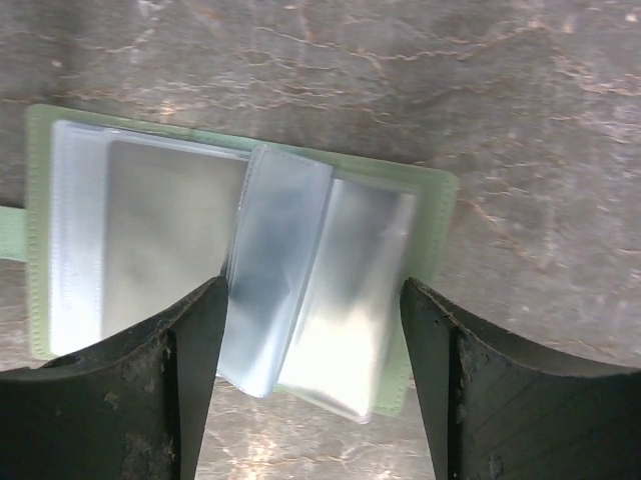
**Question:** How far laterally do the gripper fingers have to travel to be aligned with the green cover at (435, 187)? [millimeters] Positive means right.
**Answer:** +51

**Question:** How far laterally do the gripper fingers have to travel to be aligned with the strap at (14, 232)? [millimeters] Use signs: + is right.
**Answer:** -118

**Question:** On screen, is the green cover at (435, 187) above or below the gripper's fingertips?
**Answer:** above

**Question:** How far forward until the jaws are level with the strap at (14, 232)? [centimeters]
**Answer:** 2.1

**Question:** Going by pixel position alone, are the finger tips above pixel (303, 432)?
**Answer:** yes

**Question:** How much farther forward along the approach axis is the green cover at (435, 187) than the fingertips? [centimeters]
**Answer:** 3.9

